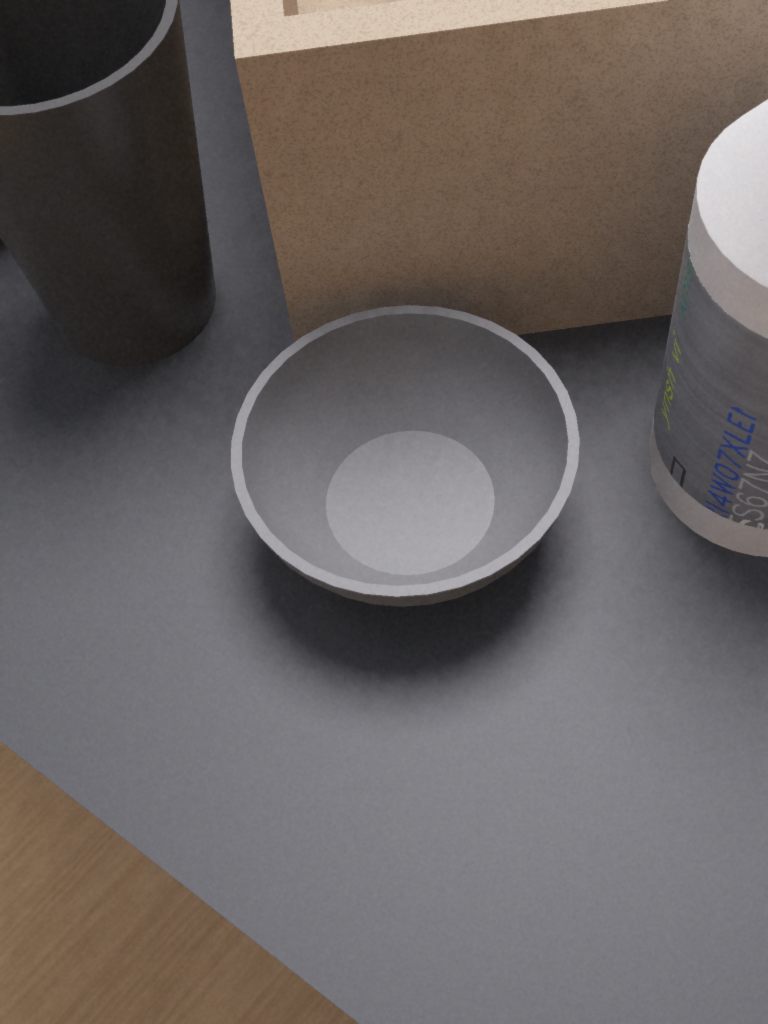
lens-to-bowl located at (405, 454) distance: 39 centimeters
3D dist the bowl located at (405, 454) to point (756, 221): 14 centimeters
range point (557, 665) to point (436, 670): 3 centimeters
